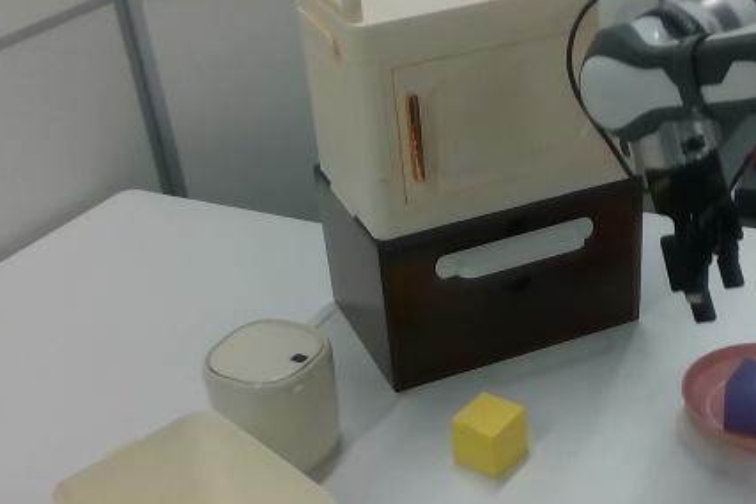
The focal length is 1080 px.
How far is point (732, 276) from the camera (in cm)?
117.8
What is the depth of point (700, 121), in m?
1.057
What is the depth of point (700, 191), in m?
1.079
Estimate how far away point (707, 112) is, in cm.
87.2
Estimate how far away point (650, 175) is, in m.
1.099
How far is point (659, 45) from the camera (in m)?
0.903
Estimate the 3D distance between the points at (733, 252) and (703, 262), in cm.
9.1
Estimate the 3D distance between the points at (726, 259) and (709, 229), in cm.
8.6
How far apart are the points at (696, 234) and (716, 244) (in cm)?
4.6
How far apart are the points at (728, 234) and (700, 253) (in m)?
0.055
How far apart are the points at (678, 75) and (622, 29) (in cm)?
9.5
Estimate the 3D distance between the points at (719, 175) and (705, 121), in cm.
6.1
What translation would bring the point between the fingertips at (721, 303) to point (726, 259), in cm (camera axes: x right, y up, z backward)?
1.2, 4.8, -2.3
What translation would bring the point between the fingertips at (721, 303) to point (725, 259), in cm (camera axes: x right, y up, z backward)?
1.0, 4.9, -2.4
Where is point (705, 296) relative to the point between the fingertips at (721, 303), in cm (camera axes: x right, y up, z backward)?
-3.0, 0.6, 5.0
